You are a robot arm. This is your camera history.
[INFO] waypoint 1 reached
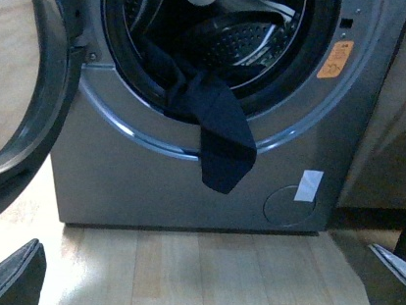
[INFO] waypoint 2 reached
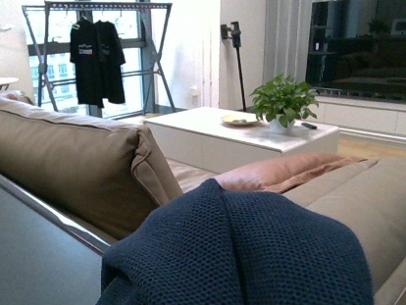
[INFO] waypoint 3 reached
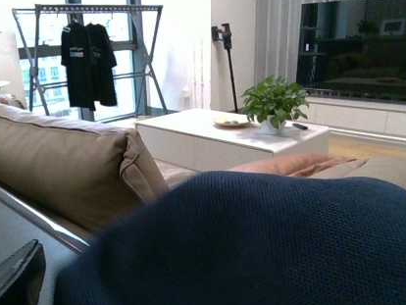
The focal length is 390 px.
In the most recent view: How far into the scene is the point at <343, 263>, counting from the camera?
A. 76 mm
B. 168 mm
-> A
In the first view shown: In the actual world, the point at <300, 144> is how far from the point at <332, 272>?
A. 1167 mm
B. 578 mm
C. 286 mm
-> C
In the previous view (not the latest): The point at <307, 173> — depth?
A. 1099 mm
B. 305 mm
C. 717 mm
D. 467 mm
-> A
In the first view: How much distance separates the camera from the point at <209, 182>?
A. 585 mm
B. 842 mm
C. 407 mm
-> B
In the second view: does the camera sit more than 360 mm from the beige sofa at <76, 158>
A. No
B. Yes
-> B
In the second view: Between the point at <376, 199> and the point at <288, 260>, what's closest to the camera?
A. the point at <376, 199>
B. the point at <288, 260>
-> B
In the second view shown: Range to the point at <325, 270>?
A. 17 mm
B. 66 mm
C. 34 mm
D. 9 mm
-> B
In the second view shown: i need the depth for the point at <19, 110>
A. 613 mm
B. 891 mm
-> B
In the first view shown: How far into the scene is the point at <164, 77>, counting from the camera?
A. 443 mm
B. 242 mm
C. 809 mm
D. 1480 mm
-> C
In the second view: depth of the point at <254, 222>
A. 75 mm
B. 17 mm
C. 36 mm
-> A
